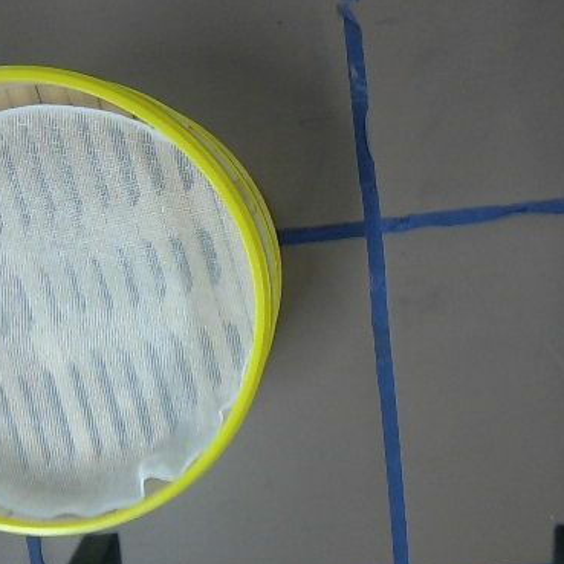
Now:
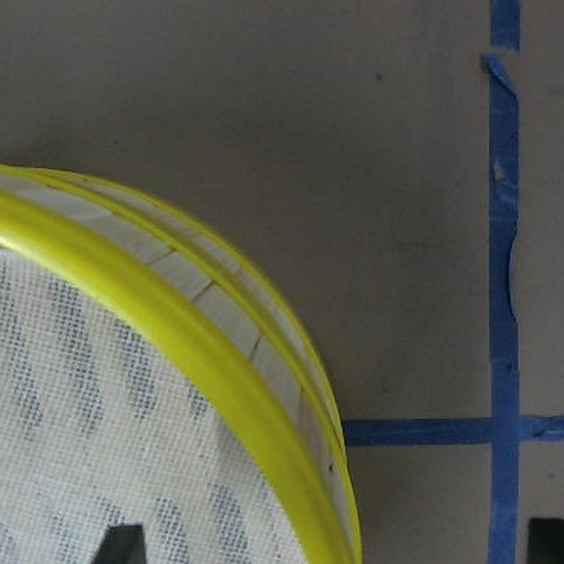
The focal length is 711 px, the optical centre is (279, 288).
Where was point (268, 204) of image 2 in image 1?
[222, 102]
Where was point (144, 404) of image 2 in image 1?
[160, 186]
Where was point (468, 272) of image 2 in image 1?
[342, 133]
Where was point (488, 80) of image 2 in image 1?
[342, 19]
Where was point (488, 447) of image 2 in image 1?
[364, 239]
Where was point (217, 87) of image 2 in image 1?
[188, 35]
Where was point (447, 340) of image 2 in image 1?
[333, 175]
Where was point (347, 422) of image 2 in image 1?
[280, 230]
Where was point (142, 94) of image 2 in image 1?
[145, 42]
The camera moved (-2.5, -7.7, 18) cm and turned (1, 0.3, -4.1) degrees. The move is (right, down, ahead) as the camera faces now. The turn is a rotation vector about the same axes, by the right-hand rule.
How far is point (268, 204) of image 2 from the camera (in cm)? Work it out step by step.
In image 1: (222, 102)
Lens distortion: small
Without the rotation = (222, 102) rotated by (-1, -0.3, 4.1) degrees = (231, 111)
Shift in y = 111 - 204 = -93 px
Pixels from centre = 111 - 288 = -177 px
Depth = (focal length * move down - pixels from centre * move ahead) / shift = (711 * (-7.7) - (-177) * 18) / (-93) = (-5474.7 - (-3186)) / (-93) = -2288.7 / (-93) = 24.6 cm
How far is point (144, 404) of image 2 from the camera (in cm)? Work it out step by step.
In image 1: (160, 186)
Lens distortion: small
Without the rotation = (160, 186) rotated by (-1, -0.3, 4.1) degrees = (164, 190)
Shift in y = 190 - 404 = -214 px
Pixels from centre = 190 - 288 = -98 px
Depth = (focal length * move down - pixels from centre * move ahead) / shift = (711 * (-7.7) - (-98) * 18) / (-214) = (-5474.7 - (-1764)) / (-214) = -3710.7 / (-214) = 17.3 cm
